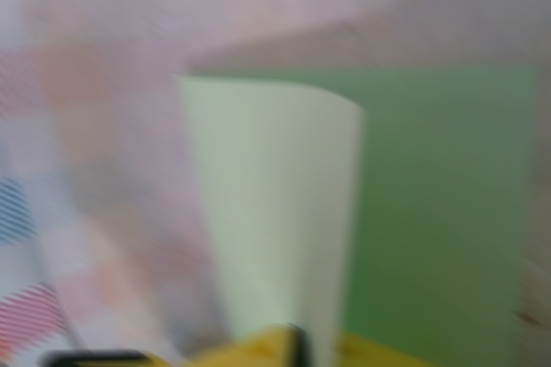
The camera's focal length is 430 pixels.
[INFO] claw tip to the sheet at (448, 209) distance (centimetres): 4.5
